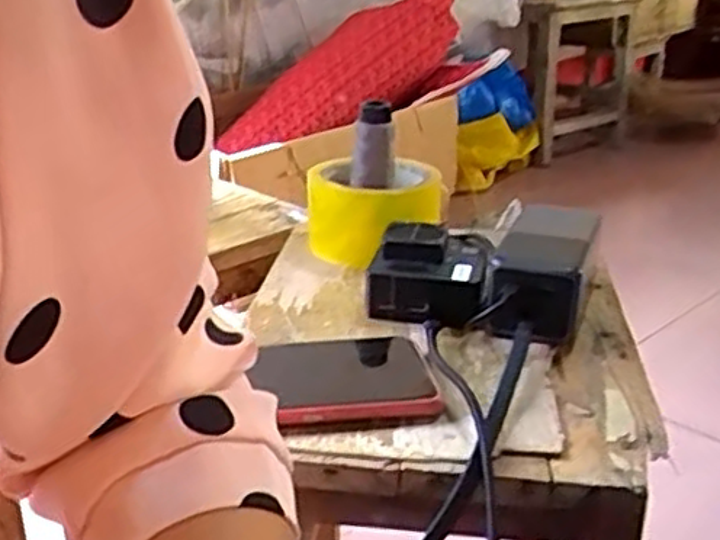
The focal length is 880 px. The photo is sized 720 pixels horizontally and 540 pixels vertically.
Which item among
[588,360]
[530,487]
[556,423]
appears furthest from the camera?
[588,360]

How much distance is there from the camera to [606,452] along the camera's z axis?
425mm

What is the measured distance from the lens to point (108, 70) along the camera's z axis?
0.20 meters

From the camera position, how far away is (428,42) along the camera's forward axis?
198.7 centimetres

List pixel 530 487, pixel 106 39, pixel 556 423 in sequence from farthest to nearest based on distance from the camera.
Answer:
1. pixel 556 423
2. pixel 530 487
3. pixel 106 39

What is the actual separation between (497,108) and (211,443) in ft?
7.17

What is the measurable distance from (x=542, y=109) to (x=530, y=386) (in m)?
2.11

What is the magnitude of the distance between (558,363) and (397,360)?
20.1 cm

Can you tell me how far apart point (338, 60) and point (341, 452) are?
1525mm

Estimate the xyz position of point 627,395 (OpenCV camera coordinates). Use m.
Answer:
(0.142, 0.067, 0.475)

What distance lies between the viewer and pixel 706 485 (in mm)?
1221

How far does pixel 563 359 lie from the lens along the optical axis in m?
0.51

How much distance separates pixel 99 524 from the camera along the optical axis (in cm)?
26.0

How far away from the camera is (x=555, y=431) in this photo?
43.9 centimetres

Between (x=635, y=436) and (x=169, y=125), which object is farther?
(x=635, y=436)

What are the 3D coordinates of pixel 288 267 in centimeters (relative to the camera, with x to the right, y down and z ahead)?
(-5.2, -0.2, 62.9)

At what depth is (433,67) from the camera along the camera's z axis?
2.01 meters

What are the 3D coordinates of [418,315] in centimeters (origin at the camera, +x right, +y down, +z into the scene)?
(3.5, 2.8, 53.5)

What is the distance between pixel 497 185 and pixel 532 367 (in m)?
1.83

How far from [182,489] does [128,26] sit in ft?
0.43

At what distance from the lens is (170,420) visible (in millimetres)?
262

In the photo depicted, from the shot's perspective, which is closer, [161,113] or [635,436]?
[161,113]

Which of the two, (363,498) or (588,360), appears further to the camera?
(588,360)
